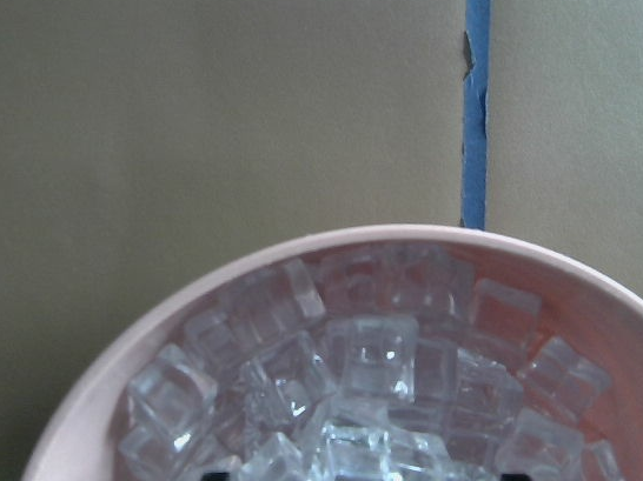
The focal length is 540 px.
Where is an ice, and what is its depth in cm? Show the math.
Pixel: (563, 383)
Edge pixels: (535, 357), (588, 406)
Apparent span = √((588 - 535)² + (406 - 357)²) = 72 px
True span ≈ 2.3 cm
Depth = focal length × true span / apparent span = 540 × 2.3 / 72 = 17.2 cm
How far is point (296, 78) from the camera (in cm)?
22.4
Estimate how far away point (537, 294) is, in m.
0.176
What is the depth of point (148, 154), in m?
0.225
